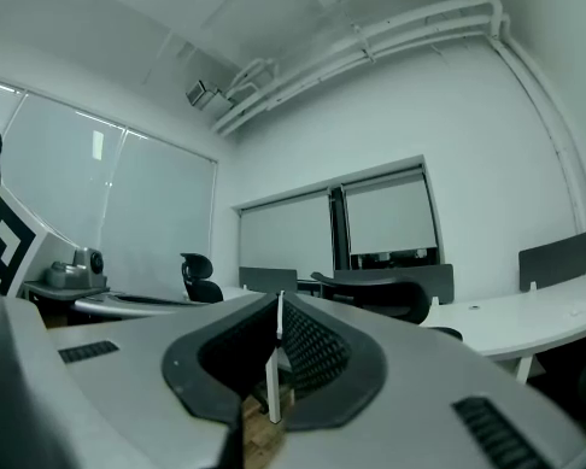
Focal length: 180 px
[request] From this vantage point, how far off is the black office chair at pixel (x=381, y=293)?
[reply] 0.40 m.
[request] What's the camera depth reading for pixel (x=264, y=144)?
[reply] 2.02 m.
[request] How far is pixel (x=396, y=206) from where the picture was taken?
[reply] 1.34 m.
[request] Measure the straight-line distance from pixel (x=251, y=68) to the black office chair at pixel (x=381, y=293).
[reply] 2.39 m.
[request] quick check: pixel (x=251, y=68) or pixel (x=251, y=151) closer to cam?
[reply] Pixel (x=251, y=68).
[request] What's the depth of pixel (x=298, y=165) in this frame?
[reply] 1.70 m.
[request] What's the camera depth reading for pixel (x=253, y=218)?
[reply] 2.21 m.
